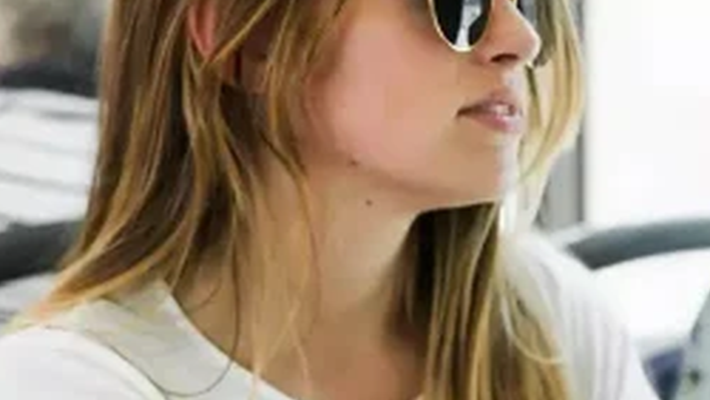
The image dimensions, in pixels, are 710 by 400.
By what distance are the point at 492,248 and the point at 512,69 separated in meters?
0.18

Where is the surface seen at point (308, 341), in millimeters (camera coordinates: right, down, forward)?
(-23, 69, 1030)

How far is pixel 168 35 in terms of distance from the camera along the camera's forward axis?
984 millimetres

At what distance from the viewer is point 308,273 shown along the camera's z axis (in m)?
1.02

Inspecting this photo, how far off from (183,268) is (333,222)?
0.07 m

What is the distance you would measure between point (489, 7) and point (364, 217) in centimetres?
13

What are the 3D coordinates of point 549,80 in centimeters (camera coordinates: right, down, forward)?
(10, -6, 105)

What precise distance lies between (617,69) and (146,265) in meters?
1.07

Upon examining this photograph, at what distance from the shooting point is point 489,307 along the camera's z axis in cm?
108

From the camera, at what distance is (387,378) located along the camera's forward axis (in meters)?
1.06

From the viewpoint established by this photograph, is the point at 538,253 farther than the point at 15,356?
Yes

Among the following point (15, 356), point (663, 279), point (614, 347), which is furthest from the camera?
point (663, 279)

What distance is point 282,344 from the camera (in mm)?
1013

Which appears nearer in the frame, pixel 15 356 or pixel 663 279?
pixel 15 356

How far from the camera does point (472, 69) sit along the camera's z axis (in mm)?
933

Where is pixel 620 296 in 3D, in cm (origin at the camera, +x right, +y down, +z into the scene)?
(21, 8, 171)

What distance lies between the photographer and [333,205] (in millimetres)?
1004

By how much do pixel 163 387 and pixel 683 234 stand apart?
0.76 meters

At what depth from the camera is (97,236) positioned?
3.34 feet

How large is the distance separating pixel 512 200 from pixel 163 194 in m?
0.20

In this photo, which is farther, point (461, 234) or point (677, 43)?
point (677, 43)

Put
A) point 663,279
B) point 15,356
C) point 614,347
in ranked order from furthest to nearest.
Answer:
point 663,279, point 614,347, point 15,356

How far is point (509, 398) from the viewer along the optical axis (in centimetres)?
108
